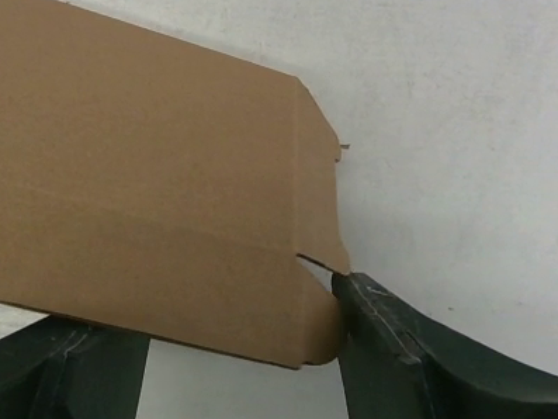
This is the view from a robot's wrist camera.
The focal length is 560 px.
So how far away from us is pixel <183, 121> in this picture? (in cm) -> approximately 17 cm
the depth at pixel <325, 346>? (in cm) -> approximately 13 cm
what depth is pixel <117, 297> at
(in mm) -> approximately 117 mm
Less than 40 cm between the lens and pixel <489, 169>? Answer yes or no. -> yes
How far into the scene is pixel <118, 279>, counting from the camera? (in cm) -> approximately 12 cm
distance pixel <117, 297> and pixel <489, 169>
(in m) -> approximately 0.16 m
